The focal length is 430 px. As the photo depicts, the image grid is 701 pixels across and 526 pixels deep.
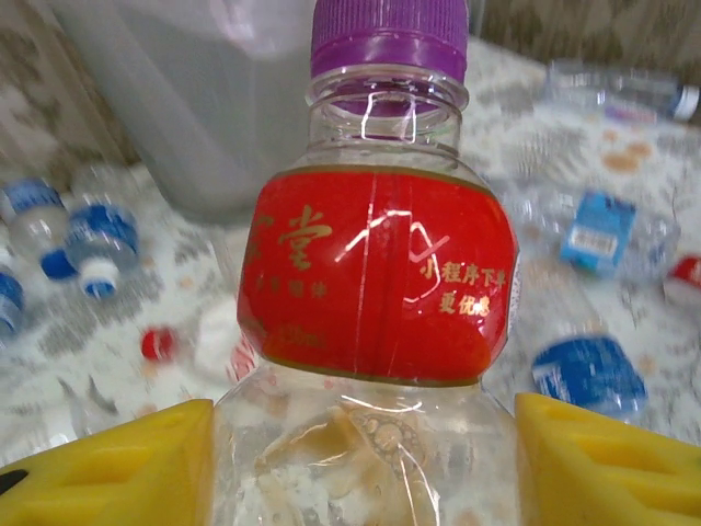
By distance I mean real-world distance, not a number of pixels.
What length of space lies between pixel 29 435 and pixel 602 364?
1.227 feet

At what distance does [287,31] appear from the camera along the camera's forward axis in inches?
13.20

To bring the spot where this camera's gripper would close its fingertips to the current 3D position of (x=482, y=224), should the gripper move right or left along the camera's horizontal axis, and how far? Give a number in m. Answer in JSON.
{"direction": "right", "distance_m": 0.022}

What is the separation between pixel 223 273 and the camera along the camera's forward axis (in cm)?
43.2

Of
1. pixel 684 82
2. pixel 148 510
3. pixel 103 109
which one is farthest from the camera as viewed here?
pixel 684 82

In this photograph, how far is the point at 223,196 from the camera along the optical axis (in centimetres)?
44.5

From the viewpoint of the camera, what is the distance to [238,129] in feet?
1.263

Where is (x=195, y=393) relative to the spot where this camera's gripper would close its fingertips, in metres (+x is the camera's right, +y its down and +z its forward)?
(-0.133, 0.073, 0.257)

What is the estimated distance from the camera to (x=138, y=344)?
1.262 feet

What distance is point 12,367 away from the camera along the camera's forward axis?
376 mm

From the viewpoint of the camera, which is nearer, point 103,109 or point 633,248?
point 633,248

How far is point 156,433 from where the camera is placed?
77 millimetres

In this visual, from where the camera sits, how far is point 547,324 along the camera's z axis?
374 mm

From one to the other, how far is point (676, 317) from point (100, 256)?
0.526m

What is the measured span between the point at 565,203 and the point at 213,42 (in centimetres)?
38.4

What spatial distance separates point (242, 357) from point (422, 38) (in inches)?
11.51

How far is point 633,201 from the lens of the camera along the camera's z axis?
46.9 centimetres

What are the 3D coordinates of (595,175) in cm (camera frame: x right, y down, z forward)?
(28.5, -10.4, 50.0)

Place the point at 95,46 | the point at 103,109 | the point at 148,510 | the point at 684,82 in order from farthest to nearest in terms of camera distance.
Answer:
1. the point at 684,82
2. the point at 103,109
3. the point at 95,46
4. the point at 148,510

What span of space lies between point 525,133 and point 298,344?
1.875ft

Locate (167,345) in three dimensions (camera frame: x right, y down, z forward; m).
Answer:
(-0.159, 0.070, 0.360)

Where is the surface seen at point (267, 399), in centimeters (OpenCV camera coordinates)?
(-1.6, 2.6, 8.1)

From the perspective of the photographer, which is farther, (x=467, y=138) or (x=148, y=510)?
(x=467, y=138)

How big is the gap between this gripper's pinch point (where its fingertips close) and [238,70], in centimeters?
32.8

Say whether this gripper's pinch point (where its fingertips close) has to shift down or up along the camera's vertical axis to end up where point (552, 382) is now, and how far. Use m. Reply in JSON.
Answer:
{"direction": "down", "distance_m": 0.048}

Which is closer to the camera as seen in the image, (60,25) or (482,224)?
(482,224)

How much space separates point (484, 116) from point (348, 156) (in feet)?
1.884
